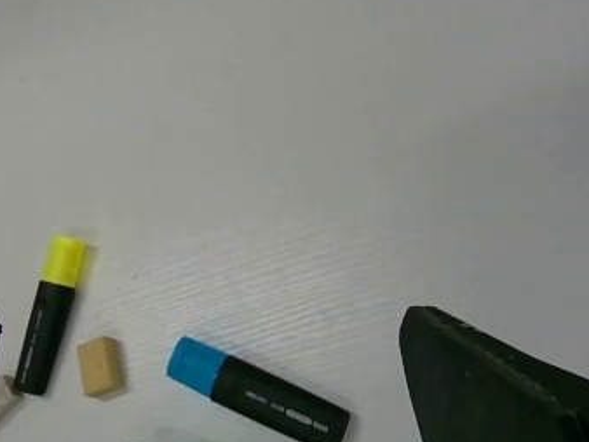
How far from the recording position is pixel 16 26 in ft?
1.785

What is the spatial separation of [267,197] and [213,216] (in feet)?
0.120

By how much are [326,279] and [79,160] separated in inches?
8.14

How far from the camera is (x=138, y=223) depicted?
0.440 m

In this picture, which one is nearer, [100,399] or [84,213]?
[100,399]

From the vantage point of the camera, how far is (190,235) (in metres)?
0.423

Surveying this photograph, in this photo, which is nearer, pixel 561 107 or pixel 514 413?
pixel 514 413

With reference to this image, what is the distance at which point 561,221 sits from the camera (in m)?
0.354

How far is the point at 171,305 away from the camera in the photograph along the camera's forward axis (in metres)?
0.413

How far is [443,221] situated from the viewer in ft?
1.225

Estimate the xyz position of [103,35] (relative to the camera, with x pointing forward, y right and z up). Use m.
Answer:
(0.505, -0.144, 0.140)

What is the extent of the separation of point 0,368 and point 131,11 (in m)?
0.275

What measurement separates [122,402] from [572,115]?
0.294m

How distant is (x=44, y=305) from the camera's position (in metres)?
0.427

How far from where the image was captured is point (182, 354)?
0.384 metres

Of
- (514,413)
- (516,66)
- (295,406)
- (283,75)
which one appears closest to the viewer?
(514,413)

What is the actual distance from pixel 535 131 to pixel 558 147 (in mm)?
14

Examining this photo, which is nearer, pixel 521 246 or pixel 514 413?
pixel 514 413

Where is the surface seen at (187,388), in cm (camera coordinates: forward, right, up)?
(39.3, -6.2, -9.7)

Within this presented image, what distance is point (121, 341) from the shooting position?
0.417 meters

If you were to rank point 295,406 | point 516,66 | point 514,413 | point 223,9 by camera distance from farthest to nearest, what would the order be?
1. point 223,9
2. point 516,66
3. point 295,406
4. point 514,413

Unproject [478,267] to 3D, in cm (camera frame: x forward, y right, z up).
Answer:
(36.0, 9.1, -2.3)

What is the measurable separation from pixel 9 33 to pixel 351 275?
36.4 cm
